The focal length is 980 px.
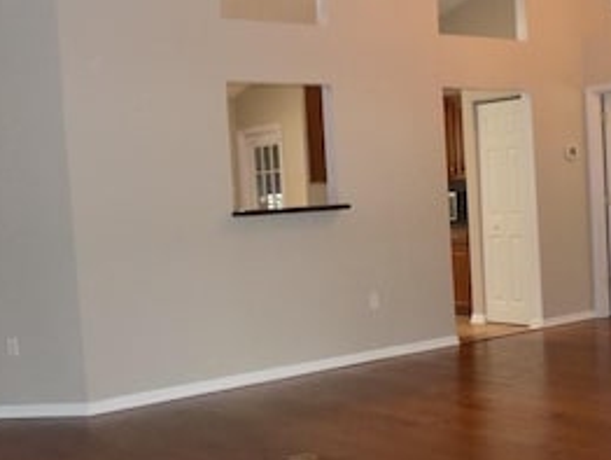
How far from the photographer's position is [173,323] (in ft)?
20.3

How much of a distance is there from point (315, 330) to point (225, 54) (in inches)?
76.5

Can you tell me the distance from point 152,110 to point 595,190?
161 inches

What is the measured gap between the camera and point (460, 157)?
30.0ft

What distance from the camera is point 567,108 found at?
8.24 meters

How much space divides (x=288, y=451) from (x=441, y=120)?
3.48 m

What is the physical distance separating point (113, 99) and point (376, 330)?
2496mm

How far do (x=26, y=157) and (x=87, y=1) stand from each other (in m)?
0.97

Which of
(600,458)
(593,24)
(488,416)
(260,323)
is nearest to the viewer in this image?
(600,458)

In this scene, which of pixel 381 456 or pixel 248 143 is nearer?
pixel 381 456

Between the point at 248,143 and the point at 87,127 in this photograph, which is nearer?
the point at 87,127

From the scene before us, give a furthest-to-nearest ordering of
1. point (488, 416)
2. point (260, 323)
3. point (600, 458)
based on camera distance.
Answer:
point (260, 323) > point (488, 416) > point (600, 458)

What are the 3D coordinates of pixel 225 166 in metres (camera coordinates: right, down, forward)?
(-0.50, -0.40, 6.35)

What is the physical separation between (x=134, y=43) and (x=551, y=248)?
392 centimetres

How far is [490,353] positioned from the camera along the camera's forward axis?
23.1 ft

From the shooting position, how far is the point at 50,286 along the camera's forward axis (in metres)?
5.87

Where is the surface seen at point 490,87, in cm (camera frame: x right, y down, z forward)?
(148, -113, 774)

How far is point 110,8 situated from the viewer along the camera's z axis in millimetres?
5935

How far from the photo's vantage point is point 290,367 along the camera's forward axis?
6.67m

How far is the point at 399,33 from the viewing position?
719 cm

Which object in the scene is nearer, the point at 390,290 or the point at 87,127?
the point at 87,127

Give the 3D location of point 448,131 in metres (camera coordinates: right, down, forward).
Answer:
(1.36, -0.92, 9.20)

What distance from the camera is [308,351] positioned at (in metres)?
6.76
